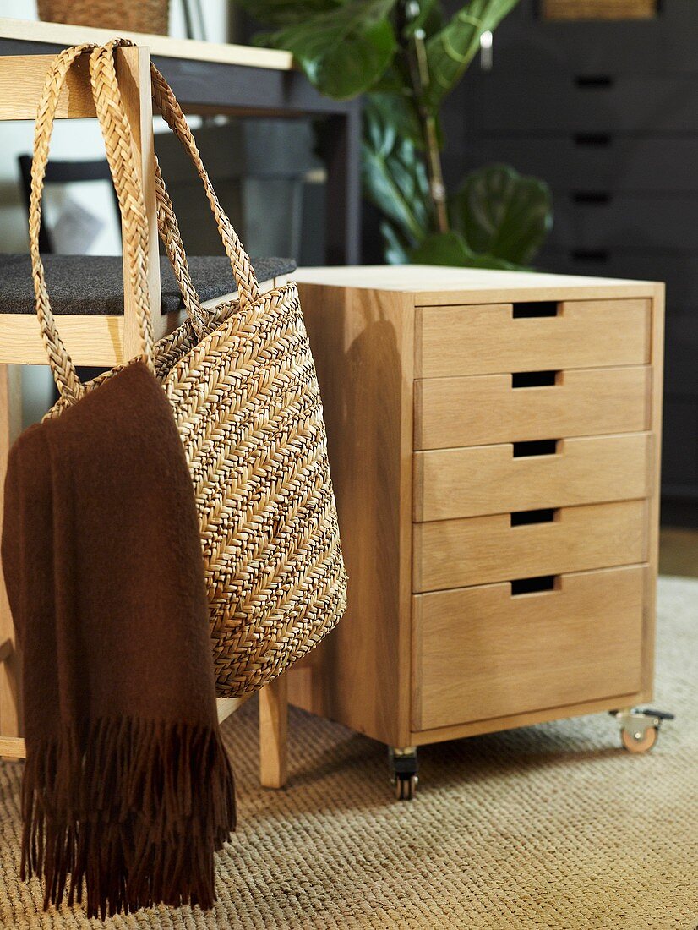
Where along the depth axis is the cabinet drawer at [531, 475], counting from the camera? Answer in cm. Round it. ~236cm
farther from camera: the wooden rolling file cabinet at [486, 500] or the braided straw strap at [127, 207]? the wooden rolling file cabinet
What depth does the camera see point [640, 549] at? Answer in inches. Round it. ~97in
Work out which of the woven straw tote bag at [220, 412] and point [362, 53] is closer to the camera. the woven straw tote bag at [220, 412]
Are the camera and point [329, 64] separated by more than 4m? no
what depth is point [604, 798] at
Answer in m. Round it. ~2.35m
